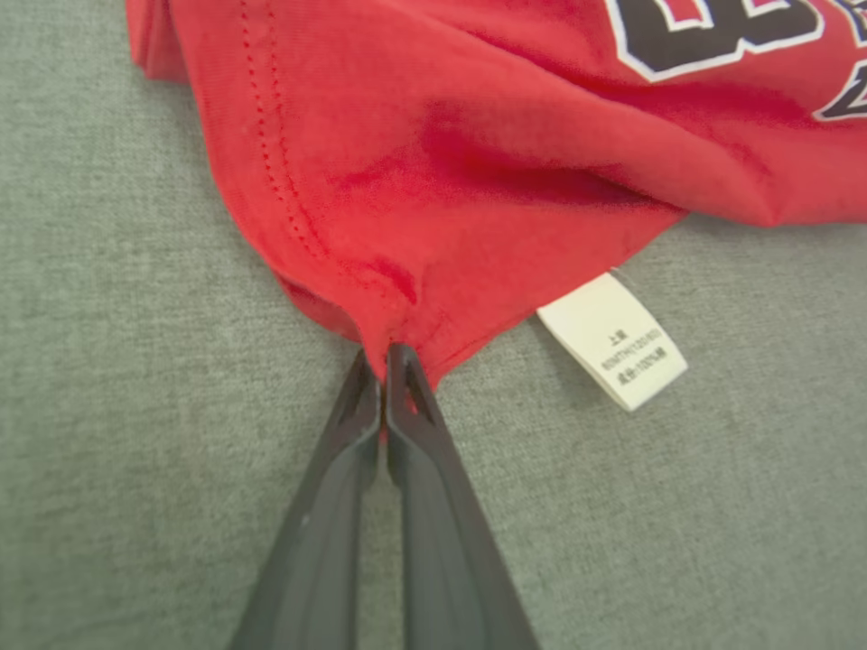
> Not the pixel distance, the real one: how far is the white care label at 598,319 from the red cloth at 461,150, in mm? A rough figure will do. Write numbers in words.
fifty-four millimetres
> What gripper opening do I need for the white care label at 598,319, in mm? A rough figure will do. Write numbers in words.
thirty-one millimetres
